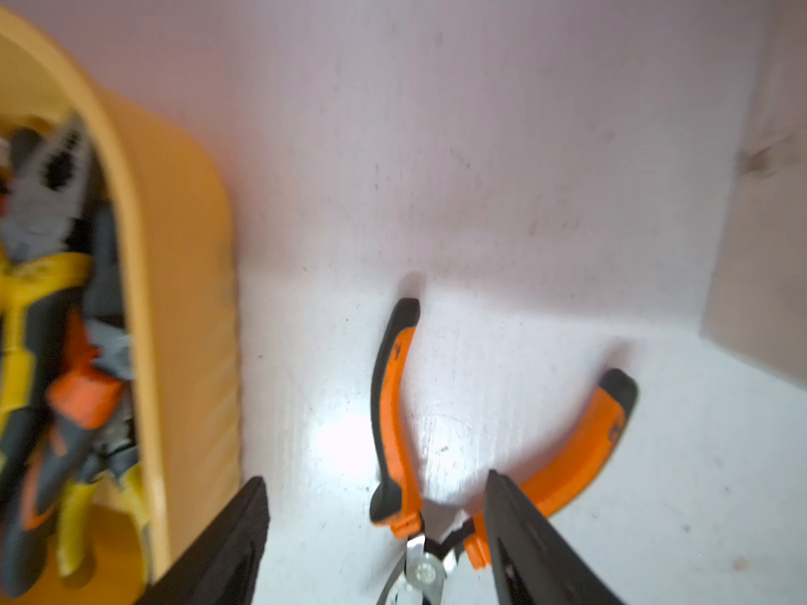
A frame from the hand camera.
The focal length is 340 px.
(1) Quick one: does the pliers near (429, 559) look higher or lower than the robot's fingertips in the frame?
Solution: lower
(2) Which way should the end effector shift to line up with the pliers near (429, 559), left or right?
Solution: right
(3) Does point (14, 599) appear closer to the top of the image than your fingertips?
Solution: no
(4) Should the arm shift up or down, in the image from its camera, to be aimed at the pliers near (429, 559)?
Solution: down
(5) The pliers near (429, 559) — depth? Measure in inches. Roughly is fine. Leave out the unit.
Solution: 6
